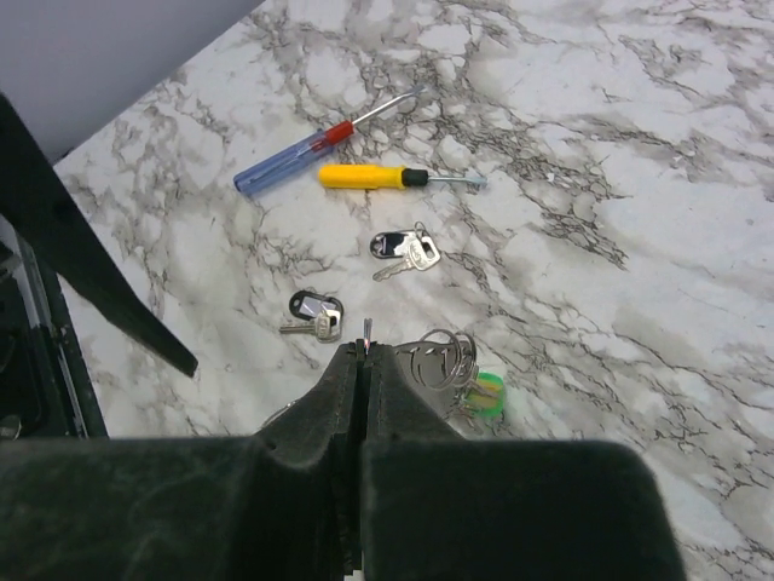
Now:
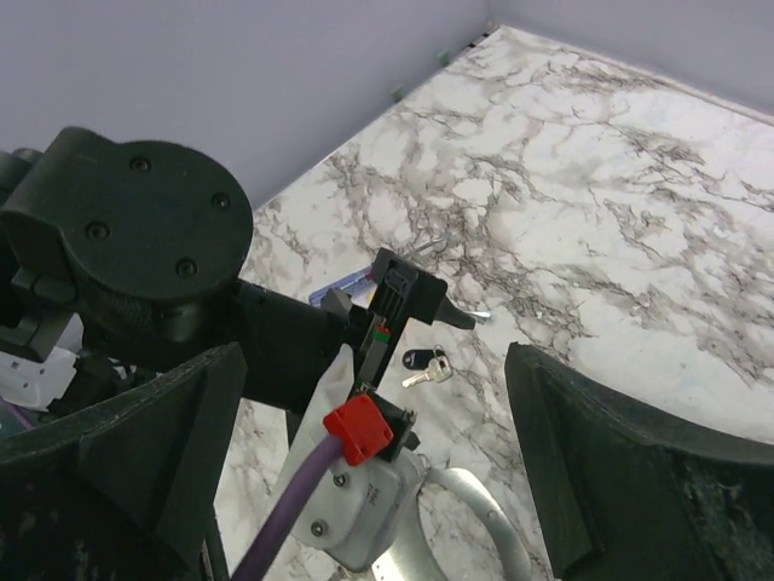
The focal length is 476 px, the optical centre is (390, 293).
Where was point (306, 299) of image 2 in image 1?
[230, 185]
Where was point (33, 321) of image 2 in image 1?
moved
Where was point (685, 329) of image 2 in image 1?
[745, 178]
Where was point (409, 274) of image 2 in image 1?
moved
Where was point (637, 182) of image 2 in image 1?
[660, 12]
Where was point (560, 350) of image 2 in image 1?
[584, 217]
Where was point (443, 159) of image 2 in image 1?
[401, 5]
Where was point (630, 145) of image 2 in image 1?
out of view
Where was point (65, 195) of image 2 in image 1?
moved
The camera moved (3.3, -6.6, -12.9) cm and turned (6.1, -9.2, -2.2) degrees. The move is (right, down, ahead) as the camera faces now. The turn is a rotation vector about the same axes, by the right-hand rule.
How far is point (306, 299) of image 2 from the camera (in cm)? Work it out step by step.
Same point in image 1: (230, 185)
Lens distortion: small
With the camera's turn undone = (230, 185) rotated by (-6.1, 9.2, 2.2) degrees = (317, 236)
Disparity in y = 236 - 299 = -63 px
Pixels from centre = 236 - 293 = -57 px
Depth = (focal length * move down - pixels from centre * move ahead) / disparity = (476 * (-6.6) - (-57) * (-12.9)) / (-63) = (-3141.6 - 735.3) / (-63) = -3876.9 / (-63) = 61.5 cm
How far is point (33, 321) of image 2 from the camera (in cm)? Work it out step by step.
Same point in image 1: it moved, so can't triangulate
Depth by eye ≈ 19.5 cm
